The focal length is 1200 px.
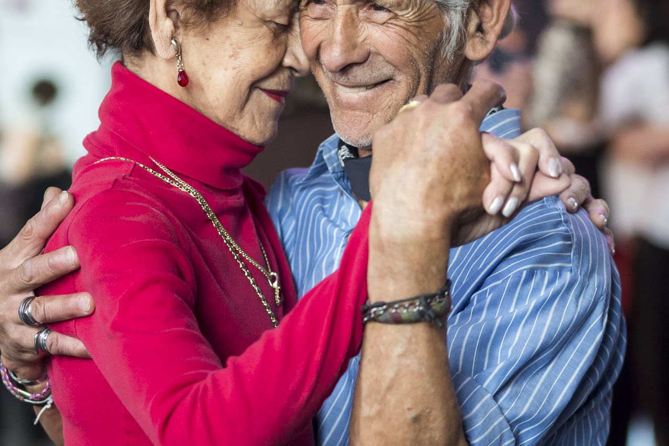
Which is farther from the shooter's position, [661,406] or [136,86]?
[661,406]

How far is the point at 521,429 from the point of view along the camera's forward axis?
1.24 meters

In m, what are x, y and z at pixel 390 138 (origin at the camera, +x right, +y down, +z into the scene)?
(0.05, -0.08, 1.12)

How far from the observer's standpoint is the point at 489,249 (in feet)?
4.36

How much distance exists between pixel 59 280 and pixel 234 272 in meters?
0.19

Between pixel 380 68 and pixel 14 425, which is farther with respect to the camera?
pixel 14 425

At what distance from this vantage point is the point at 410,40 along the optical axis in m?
1.49

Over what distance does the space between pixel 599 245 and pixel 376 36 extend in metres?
0.37

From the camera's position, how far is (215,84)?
135 centimetres

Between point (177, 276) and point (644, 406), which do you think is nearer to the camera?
point (177, 276)

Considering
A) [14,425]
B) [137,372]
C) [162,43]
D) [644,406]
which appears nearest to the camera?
[137,372]

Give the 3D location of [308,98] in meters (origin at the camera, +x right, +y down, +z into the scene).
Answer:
(-0.04, -0.21, 2.02)

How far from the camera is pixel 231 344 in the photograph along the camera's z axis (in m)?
1.28

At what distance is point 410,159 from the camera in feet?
3.58

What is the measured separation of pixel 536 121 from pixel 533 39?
24.8 ft

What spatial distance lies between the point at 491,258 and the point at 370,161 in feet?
0.79

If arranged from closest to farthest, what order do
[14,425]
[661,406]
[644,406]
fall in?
1. [661,406]
2. [644,406]
3. [14,425]

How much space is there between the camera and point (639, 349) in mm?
3979

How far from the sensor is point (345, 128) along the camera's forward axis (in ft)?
4.94

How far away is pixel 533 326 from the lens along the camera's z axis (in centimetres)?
126

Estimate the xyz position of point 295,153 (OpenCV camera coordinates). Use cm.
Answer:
(-7, -11, 198)

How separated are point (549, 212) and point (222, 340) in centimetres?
38

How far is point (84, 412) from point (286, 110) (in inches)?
32.9
